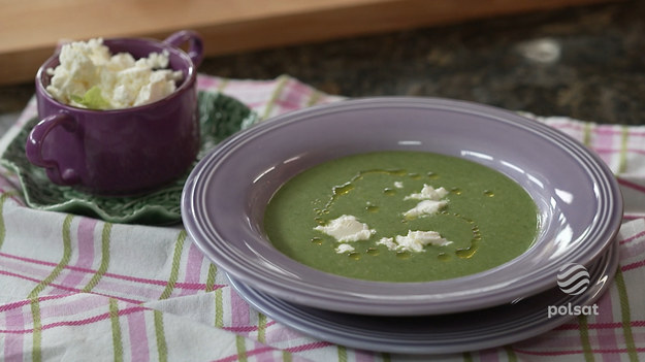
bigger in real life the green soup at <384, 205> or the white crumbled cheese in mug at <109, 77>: The green soup.
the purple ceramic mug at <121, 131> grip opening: 11cm.
